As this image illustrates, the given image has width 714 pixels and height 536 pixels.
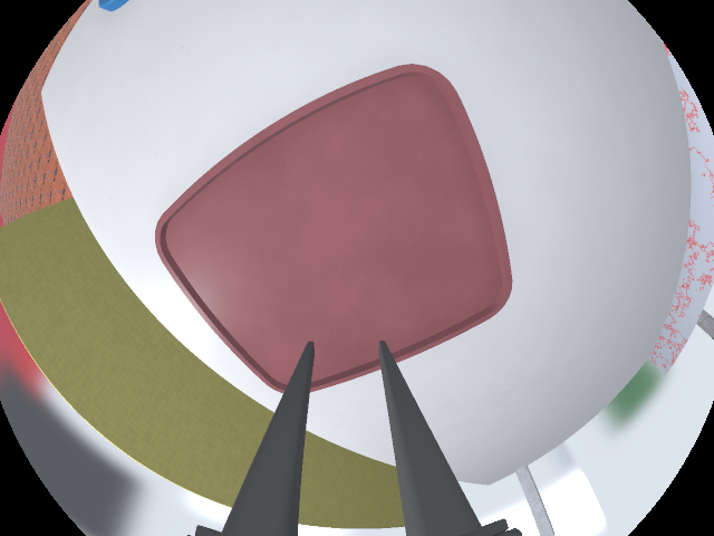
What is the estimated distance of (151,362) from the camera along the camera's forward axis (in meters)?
0.355

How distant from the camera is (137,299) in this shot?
401mm

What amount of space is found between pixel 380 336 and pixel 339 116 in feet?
0.574

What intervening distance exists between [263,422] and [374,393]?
0.489 m

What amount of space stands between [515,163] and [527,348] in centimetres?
22.4

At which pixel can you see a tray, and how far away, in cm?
[345, 232], 16.2 cm

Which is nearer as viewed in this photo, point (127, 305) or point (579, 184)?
point (579, 184)

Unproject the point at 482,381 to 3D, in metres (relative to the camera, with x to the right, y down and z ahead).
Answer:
(0.161, 0.145, 0.251)

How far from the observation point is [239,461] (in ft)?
1.235

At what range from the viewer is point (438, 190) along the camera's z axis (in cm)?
15.2

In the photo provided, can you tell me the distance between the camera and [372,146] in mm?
139

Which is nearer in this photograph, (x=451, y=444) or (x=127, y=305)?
(x=451, y=444)

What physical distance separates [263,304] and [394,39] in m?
0.225

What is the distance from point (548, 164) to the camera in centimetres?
14.5

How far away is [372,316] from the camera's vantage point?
192mm

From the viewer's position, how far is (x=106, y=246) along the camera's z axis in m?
0.151

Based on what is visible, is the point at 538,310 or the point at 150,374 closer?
the point at 538,310

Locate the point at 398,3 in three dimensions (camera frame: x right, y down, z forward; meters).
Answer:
(0.030, -0.191, 0.092)
